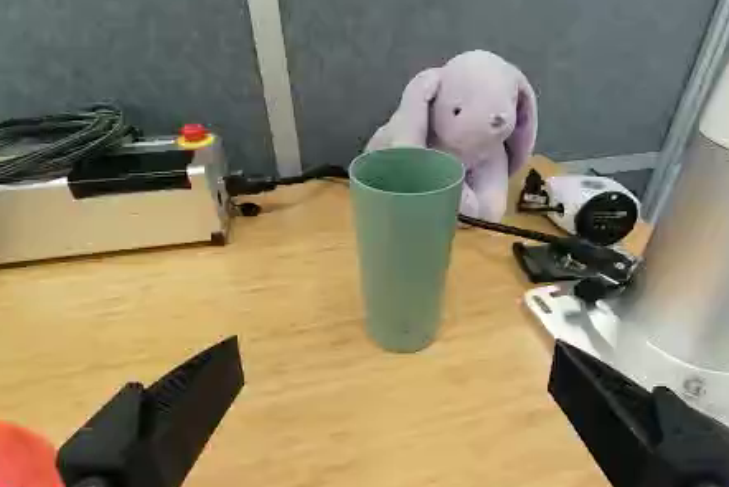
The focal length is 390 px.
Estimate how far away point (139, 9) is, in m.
0.531
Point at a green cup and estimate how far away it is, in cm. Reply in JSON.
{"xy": [406, 213], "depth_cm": 27.4}
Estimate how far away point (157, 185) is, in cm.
45.5
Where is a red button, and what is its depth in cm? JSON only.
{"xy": [193, 134], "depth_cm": 51.0}
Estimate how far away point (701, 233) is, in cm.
28.9
